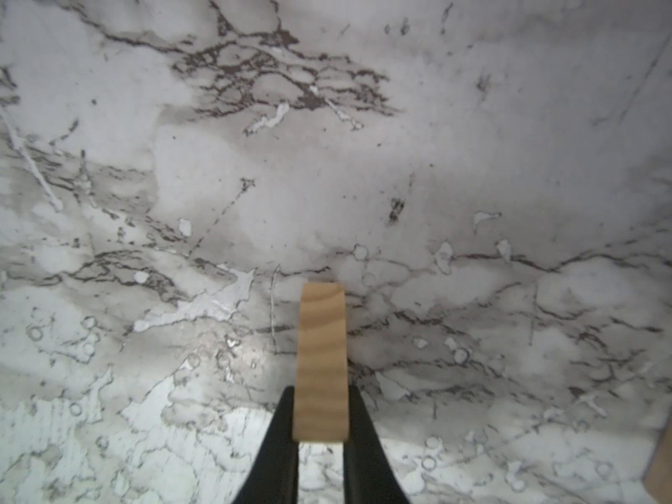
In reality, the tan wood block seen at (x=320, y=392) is 14 millimetres wide.
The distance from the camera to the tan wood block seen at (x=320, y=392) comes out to 78 millimetres.
